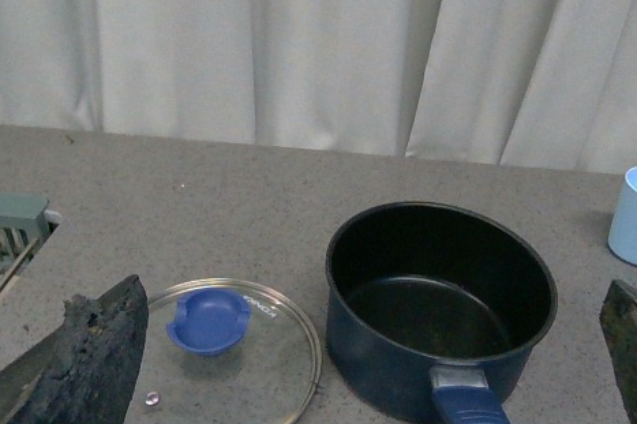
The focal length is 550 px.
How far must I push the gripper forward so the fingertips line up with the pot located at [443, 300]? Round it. Approximately 12 in.
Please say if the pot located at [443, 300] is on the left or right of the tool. Right.
